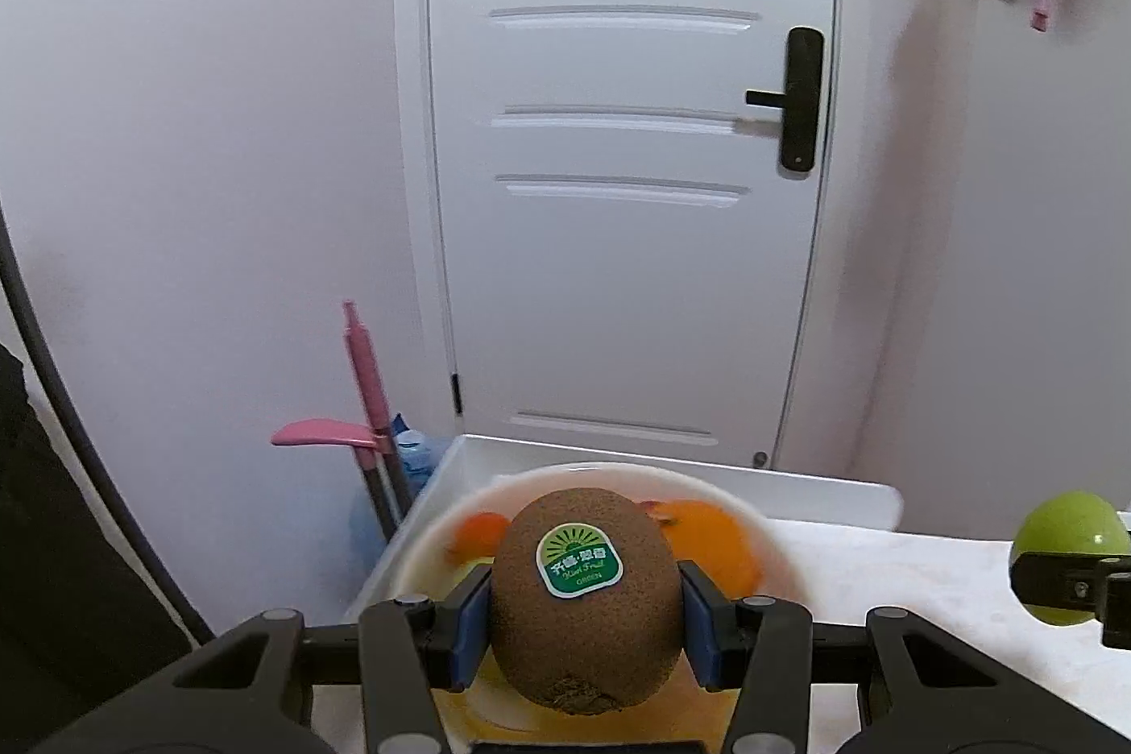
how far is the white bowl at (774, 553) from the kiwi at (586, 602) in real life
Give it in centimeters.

19.8cm

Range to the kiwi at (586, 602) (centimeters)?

12.5cm

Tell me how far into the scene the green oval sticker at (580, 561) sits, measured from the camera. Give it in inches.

5.2in

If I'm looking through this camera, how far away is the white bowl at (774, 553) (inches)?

11.7in

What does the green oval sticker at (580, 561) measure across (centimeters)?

1.8cm

